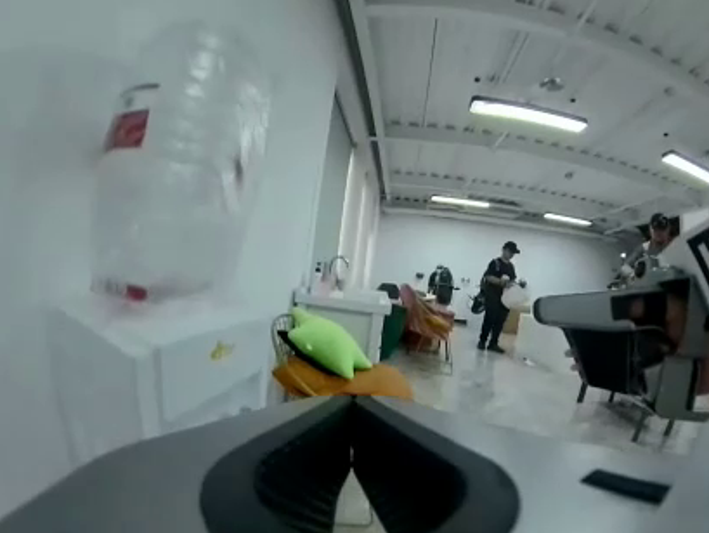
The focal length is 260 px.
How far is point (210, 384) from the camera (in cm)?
33.6
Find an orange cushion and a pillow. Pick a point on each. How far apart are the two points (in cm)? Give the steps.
Orange cushion: at (299, 377), depth ~ 82.0 cm
Pillow: at (318, 337), depth ~ 91.7 cm
Difference across the image ~ 12.5 cm
Depth difference = 91.7 - 82.0 = 9.7 cm
Total distance = sqrt(difference across the image**2 + depth difference**2) = sqrt(12.5**2 + 9.7**2) = 15.8 cm
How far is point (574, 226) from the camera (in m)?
4.511
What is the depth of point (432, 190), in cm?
465.7
